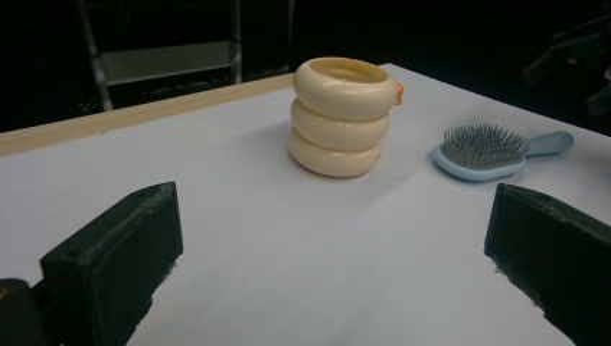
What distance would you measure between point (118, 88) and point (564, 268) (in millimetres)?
2121

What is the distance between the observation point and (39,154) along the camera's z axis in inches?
11.72

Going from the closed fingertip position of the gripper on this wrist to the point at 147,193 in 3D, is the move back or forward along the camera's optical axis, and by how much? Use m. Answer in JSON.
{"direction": "back", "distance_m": 0.035}

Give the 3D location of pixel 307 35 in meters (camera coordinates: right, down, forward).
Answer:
(0.011, -0.720, 1.631)

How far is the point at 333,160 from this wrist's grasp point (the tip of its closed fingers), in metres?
0.20

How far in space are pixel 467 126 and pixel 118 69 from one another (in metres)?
1.54

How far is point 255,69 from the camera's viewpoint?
2421 millimetres

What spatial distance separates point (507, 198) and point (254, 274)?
0.17 metres

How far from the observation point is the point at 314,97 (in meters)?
0.28

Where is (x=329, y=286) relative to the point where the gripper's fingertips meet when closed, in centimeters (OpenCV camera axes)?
(0.7, 7.1, 10.3)

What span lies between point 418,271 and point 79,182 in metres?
0.29

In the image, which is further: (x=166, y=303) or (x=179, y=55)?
(x=179, y=55)

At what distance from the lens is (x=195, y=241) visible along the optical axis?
0.23m

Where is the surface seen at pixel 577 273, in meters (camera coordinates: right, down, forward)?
(0.058, 0.021, 0.066)

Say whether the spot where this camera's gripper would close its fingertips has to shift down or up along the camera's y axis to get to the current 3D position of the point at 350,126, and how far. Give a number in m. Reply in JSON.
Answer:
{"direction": "up", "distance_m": 0.050}

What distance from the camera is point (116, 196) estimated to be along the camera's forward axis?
0.26 meters

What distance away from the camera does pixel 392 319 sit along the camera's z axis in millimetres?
203

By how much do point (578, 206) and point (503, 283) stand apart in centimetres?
18.4

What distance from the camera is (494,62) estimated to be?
1.00 m

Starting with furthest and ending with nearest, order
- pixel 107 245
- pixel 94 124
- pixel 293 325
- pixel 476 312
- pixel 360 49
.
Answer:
pixel 360 49 → pixel 94 124 → pixel 476 312 → pixel 293 325 → pixel 107 245

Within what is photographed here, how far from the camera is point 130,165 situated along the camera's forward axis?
0.30m

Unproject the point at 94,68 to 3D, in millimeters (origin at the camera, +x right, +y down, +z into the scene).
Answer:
(-907, -450, 1333)

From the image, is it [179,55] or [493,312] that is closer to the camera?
[493,312]

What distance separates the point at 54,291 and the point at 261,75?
2.52 metres

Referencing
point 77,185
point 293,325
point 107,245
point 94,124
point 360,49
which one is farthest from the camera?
point 360,49

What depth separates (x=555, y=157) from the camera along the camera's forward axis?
43.3cm

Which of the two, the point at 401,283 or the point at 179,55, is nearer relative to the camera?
the point at 401,283
